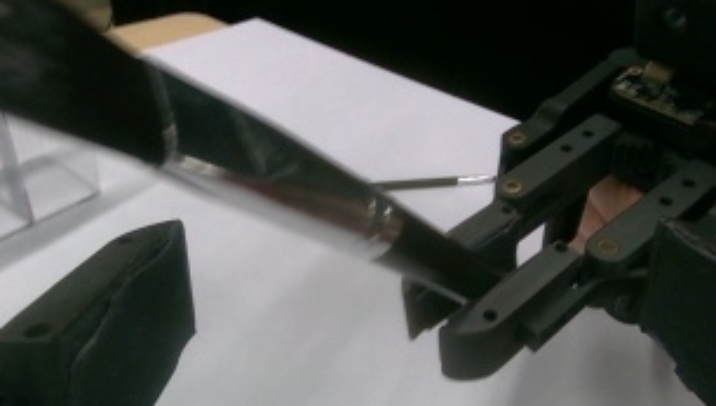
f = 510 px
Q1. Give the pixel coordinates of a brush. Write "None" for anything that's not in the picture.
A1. (254, 179)

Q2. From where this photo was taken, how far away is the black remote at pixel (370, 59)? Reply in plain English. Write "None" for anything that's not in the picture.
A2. None

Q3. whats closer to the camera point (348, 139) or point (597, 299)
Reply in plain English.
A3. Point (597, 299) is the nearer one.

